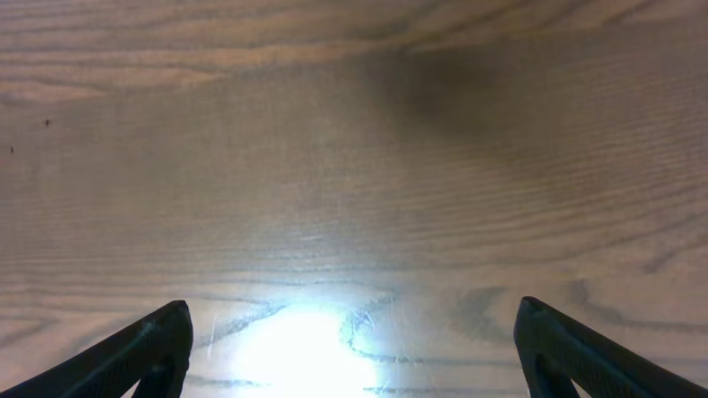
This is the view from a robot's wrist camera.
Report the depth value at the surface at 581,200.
10.0 inches
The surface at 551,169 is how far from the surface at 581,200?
1.2 inches
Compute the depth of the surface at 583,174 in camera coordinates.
10.1 inches
